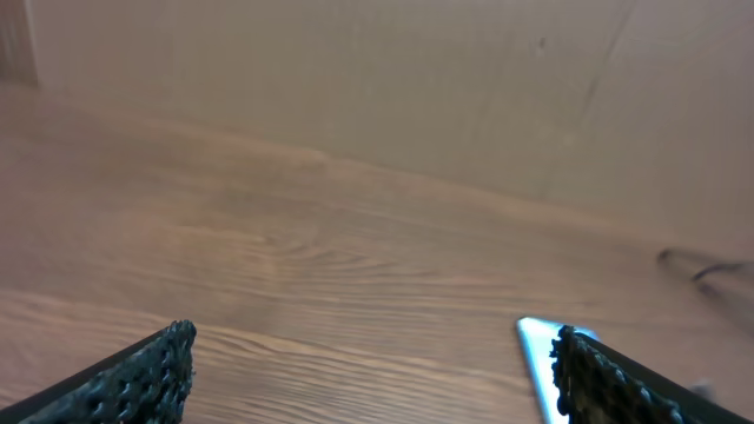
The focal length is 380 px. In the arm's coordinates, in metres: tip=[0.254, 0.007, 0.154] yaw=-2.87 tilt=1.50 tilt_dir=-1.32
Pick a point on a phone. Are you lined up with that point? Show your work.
Phone: at (537, 330)
Going straight down, the gripper lands: below the image
Offset right in the image ≈ 0.196 m
Offset up in the image ≈ 0.187 m
Image right, in the arm's axes = (cos(yaw), sin(yaw)) = (cos(-2.87), sin(-2.87)) = (-0.963, -0.268)
Image up, in the arm's axes = (-sin(yaw), cos(yaw)) = (0.268, -0.963)
Move = offset right × image right + offset up × image up = 0.196 × (-0.963, -0.268) + 0.187 × (0.268, -0.963) = (-0.139, -0.233) m
Target = tip + move = (0.254, 0.007) + (-0.139, -0.233) = (0.115, -0.226) m
Length of the move = √((-0.139)² + (-0.233)²) = 0.271 m
Lined up (within 0.02 m)? 0.271 ≥ 0.02, so no
